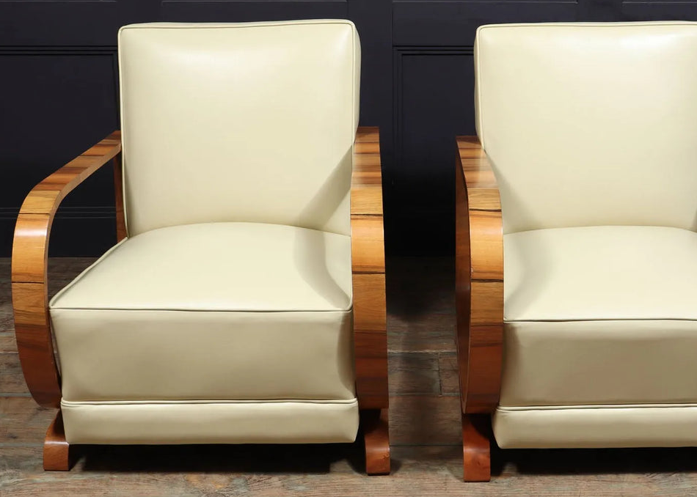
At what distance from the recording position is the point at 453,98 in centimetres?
275

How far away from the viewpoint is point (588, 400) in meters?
1.58

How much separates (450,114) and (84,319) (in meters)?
1.54

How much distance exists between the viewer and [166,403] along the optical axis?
165cm

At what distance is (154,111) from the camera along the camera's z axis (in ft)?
6.48

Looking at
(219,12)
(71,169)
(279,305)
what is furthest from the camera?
(219,12)

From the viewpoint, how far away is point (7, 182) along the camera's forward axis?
2.92 m

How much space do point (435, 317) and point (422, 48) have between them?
876 millimetres

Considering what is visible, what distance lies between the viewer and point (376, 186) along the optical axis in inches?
65.1

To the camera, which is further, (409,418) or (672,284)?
(409,418)

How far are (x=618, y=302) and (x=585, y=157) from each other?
484mm

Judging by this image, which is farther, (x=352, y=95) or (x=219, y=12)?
(x=219, y=12)

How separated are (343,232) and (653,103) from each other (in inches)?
30.1

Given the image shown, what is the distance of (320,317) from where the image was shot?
5.13 ft

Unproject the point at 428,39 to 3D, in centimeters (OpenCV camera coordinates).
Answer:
(25, -67, 268)

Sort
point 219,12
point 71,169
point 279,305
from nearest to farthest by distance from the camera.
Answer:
1. point 279,305
2. point 71,169
3. point 219,12

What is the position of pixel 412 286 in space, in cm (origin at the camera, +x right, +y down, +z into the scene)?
(20, 12, 267)

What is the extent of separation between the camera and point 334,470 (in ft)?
5.69

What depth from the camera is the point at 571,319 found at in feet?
4.98

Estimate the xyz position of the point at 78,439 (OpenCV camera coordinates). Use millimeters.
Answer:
(-523, 371, 1695)

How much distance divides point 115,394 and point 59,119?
1.48 metres

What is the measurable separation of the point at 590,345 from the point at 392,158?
1.42 m

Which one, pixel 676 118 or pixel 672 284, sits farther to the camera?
pixel 676 118
